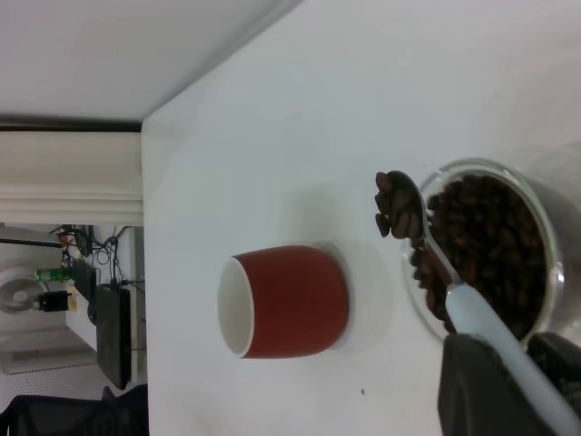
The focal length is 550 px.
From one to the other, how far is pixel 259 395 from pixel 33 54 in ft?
1.607

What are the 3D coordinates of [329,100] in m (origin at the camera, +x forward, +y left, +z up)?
(0.462, -0.037, 0.103)

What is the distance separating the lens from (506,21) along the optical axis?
30.6cm

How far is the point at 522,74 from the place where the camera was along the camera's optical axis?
0.298 m

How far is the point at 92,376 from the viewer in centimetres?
280.6

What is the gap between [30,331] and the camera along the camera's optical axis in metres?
2.895

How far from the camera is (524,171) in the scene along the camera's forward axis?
0.984ft

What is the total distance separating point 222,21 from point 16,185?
60.1 centimetres

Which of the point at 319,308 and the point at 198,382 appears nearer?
the point at 319,308

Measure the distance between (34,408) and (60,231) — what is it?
0.754 meters

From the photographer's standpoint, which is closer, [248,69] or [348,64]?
[348,64]

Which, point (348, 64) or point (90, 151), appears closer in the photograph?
point (348, 64)

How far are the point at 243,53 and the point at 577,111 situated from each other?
410 millimetres

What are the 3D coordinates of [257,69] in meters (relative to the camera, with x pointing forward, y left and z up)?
(0.581, 0.030, 0.162)

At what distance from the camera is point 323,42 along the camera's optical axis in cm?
46.7

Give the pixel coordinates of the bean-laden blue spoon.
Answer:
(427, 246)

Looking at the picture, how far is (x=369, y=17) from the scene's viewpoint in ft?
1.351

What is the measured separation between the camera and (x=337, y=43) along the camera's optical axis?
45.1cm
